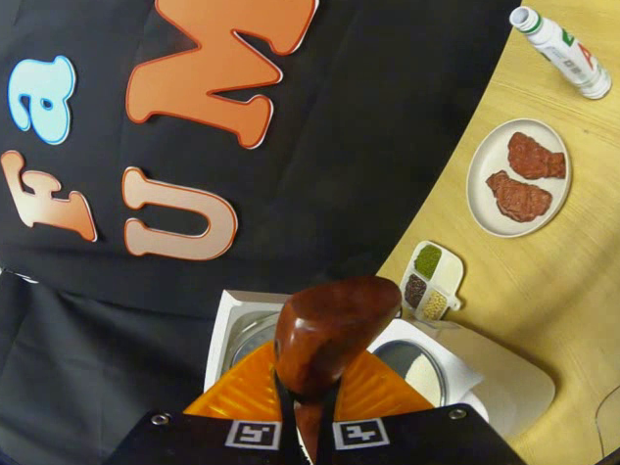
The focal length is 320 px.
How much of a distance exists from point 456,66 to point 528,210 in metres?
0.387

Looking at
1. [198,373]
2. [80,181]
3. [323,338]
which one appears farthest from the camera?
[198,373]

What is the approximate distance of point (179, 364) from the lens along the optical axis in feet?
2.669

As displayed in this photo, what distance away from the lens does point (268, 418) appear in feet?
0.272

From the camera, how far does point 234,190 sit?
2.273 feet

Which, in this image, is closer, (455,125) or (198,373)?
(455,125)

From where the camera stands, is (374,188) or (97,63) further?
(374,188)

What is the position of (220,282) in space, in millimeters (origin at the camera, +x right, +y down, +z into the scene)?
(-264, 174, 905)

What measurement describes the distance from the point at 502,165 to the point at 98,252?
102.6cm

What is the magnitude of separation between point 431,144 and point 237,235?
21.19 inches

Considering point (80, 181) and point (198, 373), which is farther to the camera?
point (198, 373)

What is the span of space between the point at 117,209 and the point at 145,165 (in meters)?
0.174

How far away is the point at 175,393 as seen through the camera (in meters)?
0.731

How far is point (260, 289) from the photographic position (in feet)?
3.133

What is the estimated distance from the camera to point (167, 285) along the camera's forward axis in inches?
34.56

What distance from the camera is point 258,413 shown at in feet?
0.280

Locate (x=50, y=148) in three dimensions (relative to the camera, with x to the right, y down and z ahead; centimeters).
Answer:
(-63.6, -20.7, 54.2)

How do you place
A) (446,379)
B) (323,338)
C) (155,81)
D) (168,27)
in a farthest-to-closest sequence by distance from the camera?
1. (155,81)
2. (168,27)
3. (446,379)
4. (323,338)

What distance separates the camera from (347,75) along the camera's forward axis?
53.3 centimetres

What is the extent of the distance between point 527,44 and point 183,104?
691 millimetres

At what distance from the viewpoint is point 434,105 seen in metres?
0.592

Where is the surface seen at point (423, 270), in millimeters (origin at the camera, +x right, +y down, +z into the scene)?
(242, 97, 638)

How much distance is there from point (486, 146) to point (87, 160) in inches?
33.41
